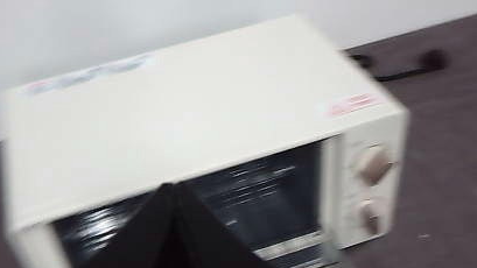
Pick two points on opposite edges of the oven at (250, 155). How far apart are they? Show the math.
Physical size ~ 38.3 cm
Edge pixels: (1, 151), (402, 158)
Size in pixels = sqrt((402 - 1)**2 + (158 - 151)**2) = 401 px
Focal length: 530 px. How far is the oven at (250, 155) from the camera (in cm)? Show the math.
Distance from the camera = focal length * physical size / size in pixels = 530 * 38.3 / 401 = 50.6 cm
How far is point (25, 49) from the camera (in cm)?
77.4
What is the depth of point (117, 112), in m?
0.534
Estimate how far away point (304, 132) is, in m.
0.471
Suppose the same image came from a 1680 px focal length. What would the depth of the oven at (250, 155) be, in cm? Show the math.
Distance from the camera = focal length * physical size / size in pixels = 1680 * 38.3 / 401 = 160.5 cm
